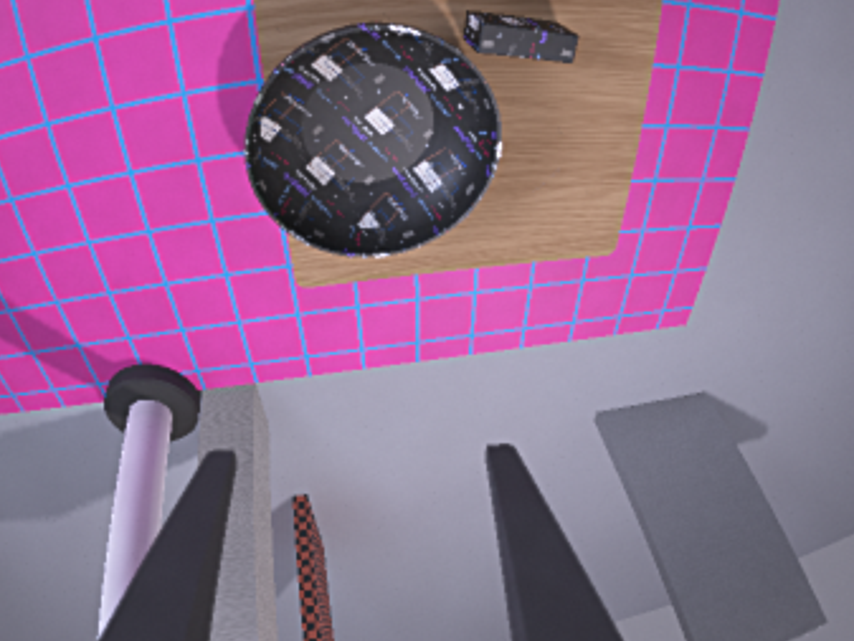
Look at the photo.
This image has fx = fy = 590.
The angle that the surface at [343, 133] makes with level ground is 0°.
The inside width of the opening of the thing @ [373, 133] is 15.1 cm.
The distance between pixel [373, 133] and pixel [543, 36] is 12.7 cm.
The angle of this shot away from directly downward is 43°.
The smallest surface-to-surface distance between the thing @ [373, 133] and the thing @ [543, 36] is 0.7 cm.
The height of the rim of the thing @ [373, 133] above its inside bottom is 4.2 cm.
